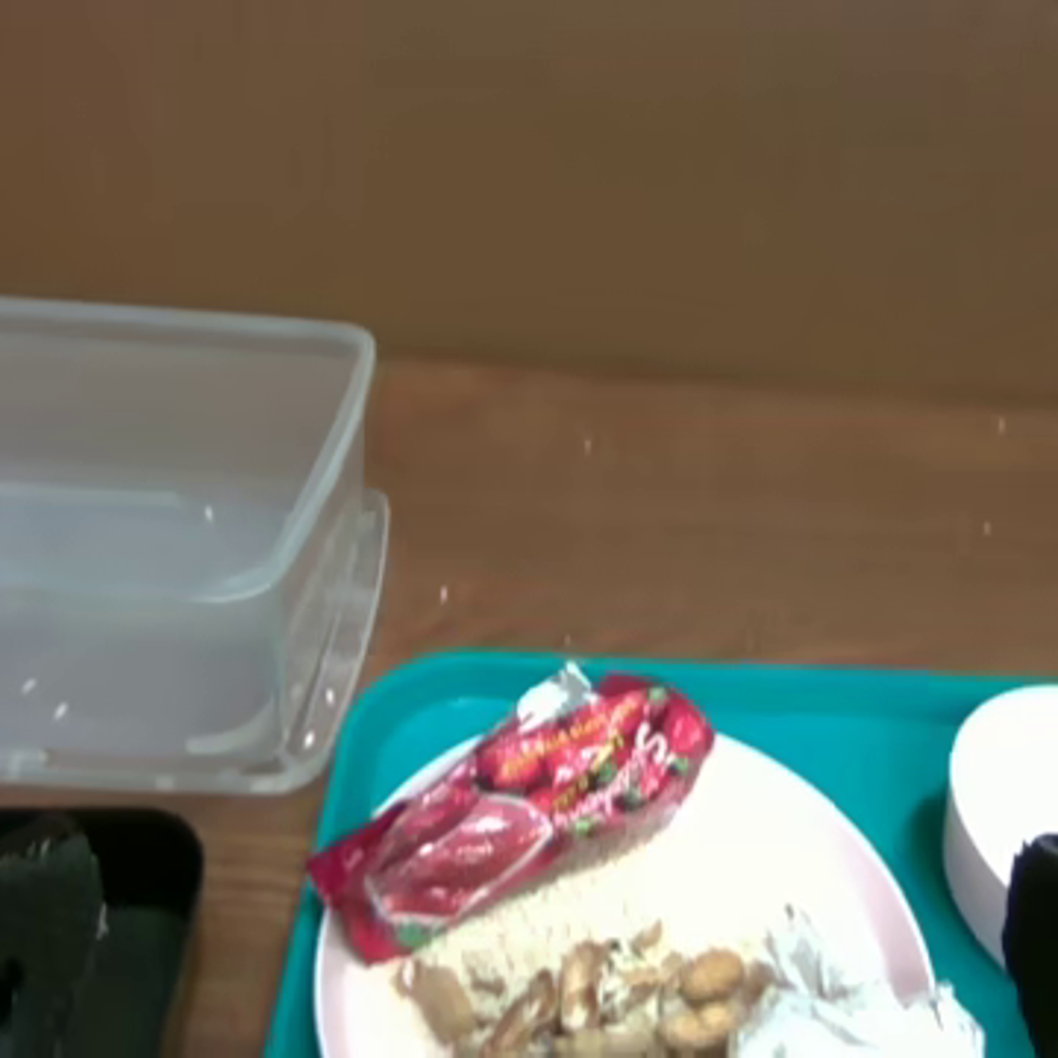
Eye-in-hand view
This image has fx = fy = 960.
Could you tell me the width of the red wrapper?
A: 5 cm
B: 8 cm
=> A
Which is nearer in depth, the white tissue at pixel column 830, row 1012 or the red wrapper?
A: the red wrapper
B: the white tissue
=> B
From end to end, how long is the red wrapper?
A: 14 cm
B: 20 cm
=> A
